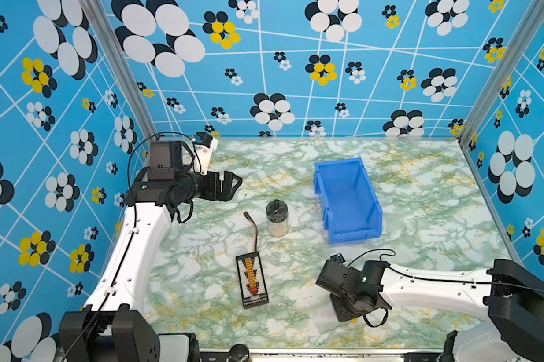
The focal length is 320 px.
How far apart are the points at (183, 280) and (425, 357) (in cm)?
63.7
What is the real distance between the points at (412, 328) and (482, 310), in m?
0.405
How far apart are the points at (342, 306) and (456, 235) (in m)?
0.454
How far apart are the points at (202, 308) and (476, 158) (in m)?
1.046
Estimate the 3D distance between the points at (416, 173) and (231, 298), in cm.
72.6
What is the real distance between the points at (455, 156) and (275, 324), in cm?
84.6
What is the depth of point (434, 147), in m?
1.196
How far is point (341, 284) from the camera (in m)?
0.657
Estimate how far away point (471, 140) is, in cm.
122.1
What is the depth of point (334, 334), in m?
0.801
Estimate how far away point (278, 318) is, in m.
0.828
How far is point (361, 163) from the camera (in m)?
1.007
